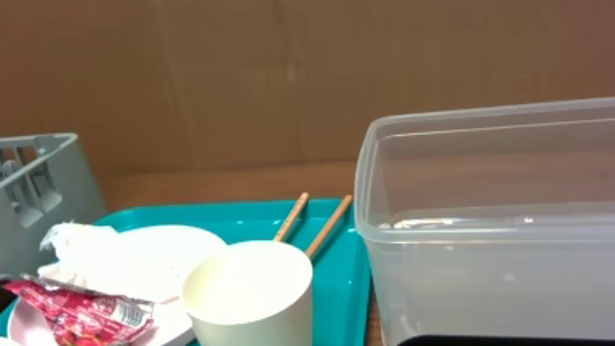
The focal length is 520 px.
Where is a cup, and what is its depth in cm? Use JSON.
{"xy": [249, 285], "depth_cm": 33.8}
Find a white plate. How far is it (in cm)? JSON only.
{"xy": [176, 245], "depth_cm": 48.8}
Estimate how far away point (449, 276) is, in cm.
28.8
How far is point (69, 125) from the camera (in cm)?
72.6
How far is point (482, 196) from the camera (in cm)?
45.4
